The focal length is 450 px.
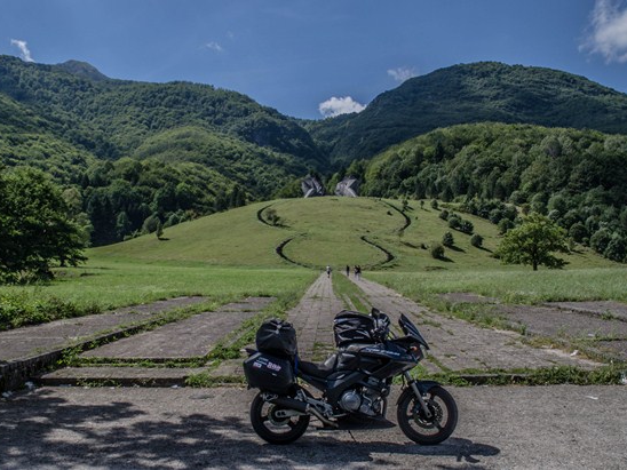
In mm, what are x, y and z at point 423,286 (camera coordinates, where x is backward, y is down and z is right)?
(-33345, 3816, 8137)

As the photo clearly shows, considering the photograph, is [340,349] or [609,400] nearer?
[340,349]

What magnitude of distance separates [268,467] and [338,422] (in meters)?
1.29

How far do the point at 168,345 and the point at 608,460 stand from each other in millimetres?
8808

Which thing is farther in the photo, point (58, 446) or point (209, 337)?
point (209, 337)

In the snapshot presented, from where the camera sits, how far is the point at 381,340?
5550 millimetres

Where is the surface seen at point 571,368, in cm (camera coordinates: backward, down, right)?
(-794, 234, 450)

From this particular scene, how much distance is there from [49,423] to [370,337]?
169 inches

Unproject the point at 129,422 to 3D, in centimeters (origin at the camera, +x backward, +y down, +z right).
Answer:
(-579, 245, -239)

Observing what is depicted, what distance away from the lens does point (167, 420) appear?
5888mm

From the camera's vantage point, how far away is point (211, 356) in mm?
9391

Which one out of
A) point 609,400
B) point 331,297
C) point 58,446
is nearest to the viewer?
point 58,446

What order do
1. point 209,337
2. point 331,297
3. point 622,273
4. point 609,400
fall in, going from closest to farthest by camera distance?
point 609,400
point 209,337
point 331,297
point 622,273

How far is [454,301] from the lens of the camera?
22.5 metres

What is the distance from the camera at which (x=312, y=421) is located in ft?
19.9

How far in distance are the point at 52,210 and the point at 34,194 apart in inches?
113

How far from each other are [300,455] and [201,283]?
34972mm

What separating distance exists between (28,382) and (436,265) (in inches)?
2987

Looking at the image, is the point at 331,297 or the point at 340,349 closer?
the point at 340,349

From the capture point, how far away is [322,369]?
5.54 metres

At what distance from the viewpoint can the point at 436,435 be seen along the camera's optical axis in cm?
526

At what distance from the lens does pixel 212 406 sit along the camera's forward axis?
6498mm

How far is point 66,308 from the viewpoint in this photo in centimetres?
1536
